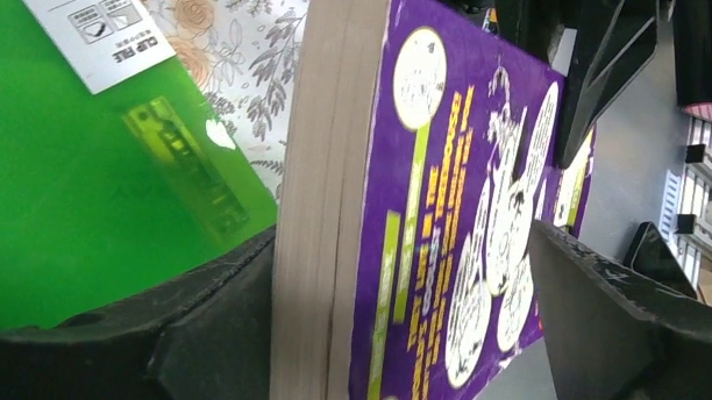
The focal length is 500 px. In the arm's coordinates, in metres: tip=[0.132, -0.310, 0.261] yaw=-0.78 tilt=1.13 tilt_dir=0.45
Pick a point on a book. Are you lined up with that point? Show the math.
Book: pixel (421, 185)
Spot straight below the gripper: (415, 231)
Gap right in the picture: about -0.011 m
Gap up in the picture: about 0.011 m
Picture right, in the arm's axes = (cos(yaw), sin(yaw)) = (cos(-0.78), sin(-0.78)) = (0.711, -0.703)
Picture up, in the arm's axes = (-sin(yaw), cos(yaw)) = (0.703, 0.711)
Move = gap right * picture right + gap up * picture up = -0.011 * (0.711, -0.703) + 0.011 * (0.703, 0.711) = (0.000, 0.016) m
New position = tip + move = (0.132, -0.310) + (0.000, 0.016) = (0.132, -0.294) m
Distance to move = sqrt(0.000^2 + 0.016^2) = 0.016 m
Lined up (within 0.02 m)? 0.016 < 0.02, so yes
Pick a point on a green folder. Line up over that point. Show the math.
Green folder: pixel (92, 191)
Spot straight below the gripper: (415, 231)
Gap right in the picture: about -0.073 m
Gap up in the picture: about 0.026 m
Picture right, in the arm's axes = (cos(yaw), sin(yaw)) = (cos(-0.78), sin(-0.78)) = (0.711, -0.703)
Picture up, in the arm's axes = (-sin(yaw), cos(yaw)) = (0.703, 0.711)
Move = gap right * picture right + gap up * picture up = -0.073 * (0.711, -0.703) + 0.026 * (0.703, 0.711) = (-0.034, 0.070) m
New position = tip + move = (0.132, -0.310) + (-0.034, 0.070) = (0.098, -0.240) m
Distance to move = sqrt((-0.034)^2 + 0.070^2) = 0.078 m
Lined up already (within 0.02 m)? 0.078 >= 0.02, so no
